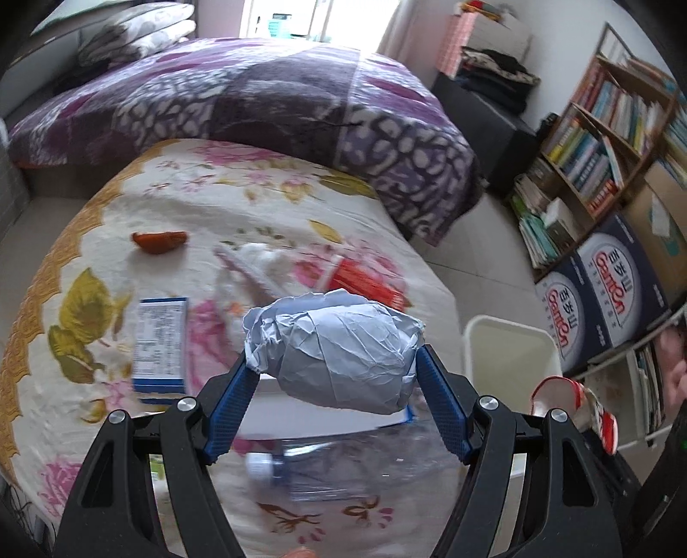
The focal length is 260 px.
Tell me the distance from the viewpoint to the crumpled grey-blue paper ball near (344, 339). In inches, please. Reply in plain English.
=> The distance from the camera to the crumpled grey-blue paper ball near (344, 339) comes out to 4.1 inches.
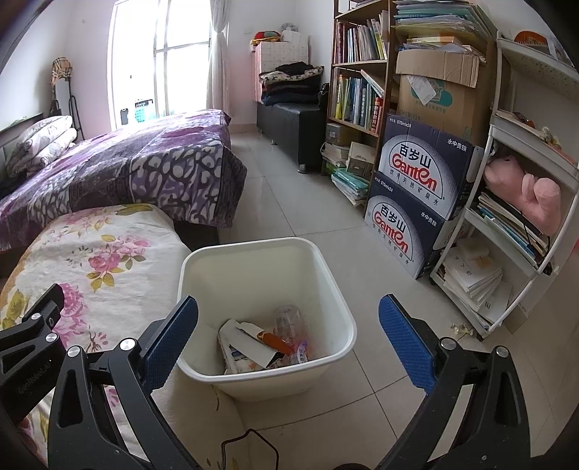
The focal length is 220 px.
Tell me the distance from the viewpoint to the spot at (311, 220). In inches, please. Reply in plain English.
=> The distance from the camera to the spot at (311, 220) comes out to 36.0 inches.
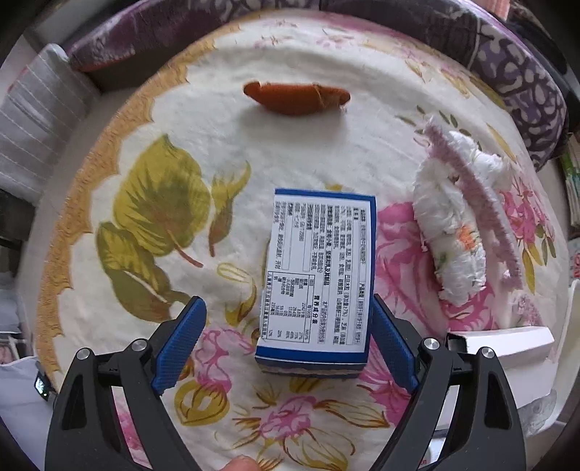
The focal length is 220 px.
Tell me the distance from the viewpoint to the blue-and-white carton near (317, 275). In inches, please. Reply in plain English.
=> The distance from the camera to the blue-and-white carton near (317, 275) comes out to 4.2 inches.
